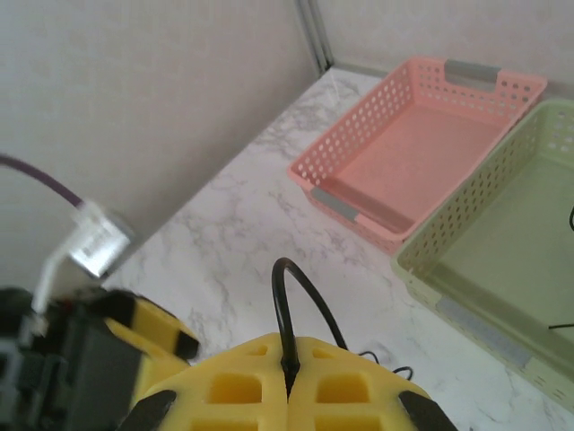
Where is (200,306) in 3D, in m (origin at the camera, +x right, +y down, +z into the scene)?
(-0.129, 0.132, 0.528)

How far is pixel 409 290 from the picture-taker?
1.359 feet

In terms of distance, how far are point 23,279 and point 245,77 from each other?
55.3 cm

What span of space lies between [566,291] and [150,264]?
1.935 ft

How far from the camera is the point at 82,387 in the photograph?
194 mm

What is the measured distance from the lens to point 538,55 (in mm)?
493

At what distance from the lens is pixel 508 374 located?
13.54 inches

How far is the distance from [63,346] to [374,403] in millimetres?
213

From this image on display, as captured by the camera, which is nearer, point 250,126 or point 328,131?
point 328,131

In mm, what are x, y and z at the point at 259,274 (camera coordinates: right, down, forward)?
(-41, 83, 523)

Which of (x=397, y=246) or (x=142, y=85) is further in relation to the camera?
(x=142, y=85)

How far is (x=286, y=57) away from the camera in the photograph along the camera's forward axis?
77.4 cm

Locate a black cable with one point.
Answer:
(279, 305)

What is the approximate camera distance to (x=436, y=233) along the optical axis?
1.322 ft

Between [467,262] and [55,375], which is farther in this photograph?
[467,262]

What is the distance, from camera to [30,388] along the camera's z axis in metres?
0.193

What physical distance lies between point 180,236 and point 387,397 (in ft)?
2.001

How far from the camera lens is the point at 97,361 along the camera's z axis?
0.197m
